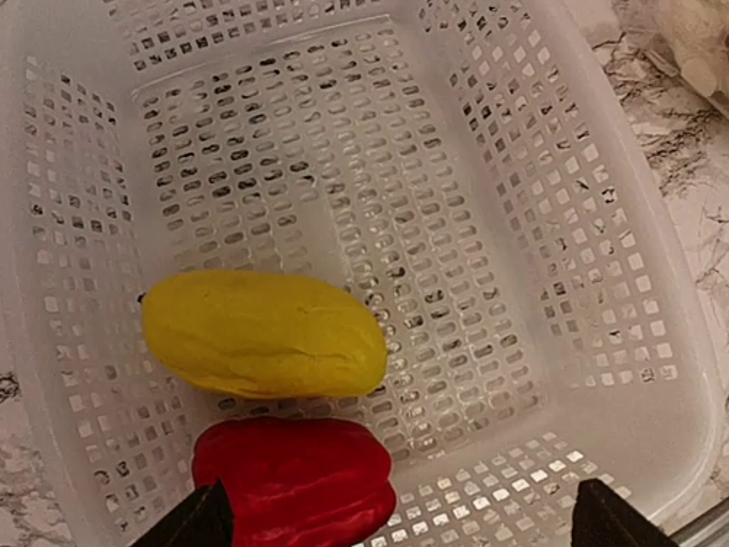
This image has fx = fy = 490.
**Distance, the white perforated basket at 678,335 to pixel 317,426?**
around 0.166 m

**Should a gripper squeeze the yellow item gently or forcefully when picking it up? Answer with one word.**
Gently

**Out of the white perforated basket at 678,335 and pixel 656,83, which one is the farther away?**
pixel 656,83

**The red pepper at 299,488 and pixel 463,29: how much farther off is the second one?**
around 0.057 m

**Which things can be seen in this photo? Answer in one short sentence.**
There is a white plastic basket, a yellow pepper-like item, a red pepper-like item, part of a clear bag, and two dark gripper tips.

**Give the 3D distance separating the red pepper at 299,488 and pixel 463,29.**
around 0.248 m

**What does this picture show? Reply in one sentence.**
A yellow object and a red object, which look like peppers, lie in a white perforated plastic basket on a marble-patterned surface, with dark gripper tips at the bottom edge.

